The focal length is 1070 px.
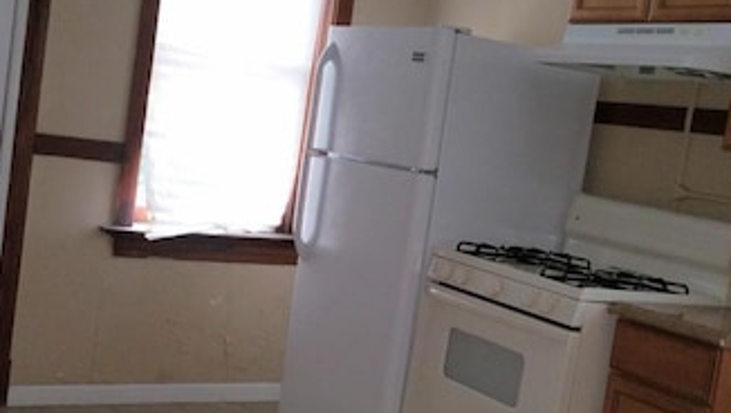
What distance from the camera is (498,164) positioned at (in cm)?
384

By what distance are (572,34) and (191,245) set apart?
187 centimetres

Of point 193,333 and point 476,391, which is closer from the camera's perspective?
point 476,391

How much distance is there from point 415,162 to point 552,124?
0.58 meters

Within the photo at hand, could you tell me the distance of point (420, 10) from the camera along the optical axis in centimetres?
519

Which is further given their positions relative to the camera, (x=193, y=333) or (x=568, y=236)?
(x=193, y=333)

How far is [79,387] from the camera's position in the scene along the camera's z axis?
448 cm

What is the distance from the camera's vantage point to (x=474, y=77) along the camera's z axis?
3747 millimetres

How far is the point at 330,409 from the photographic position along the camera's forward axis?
405 centimetres

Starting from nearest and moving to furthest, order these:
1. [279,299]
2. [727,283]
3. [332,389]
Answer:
[727,283]
[332,389]
[279,299]

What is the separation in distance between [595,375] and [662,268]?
57cm

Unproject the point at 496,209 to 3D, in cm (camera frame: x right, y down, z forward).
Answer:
(47, 1, 386)

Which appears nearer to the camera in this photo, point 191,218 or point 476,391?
point 476,391

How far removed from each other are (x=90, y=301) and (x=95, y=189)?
1.55 feet

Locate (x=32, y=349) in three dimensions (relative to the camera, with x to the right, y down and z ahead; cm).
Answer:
(-136, 58, 436)

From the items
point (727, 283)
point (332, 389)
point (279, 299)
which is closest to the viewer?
point (727, 283)

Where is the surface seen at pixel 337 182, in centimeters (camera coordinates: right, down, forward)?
(-11, -9, 412)

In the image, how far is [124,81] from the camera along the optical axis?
443 centimetres

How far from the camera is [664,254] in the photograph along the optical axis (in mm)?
3610

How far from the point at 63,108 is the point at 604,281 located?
2.27m

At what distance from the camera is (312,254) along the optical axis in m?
4.22

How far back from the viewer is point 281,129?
483 centimetres

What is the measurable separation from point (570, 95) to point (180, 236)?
68.9 inches
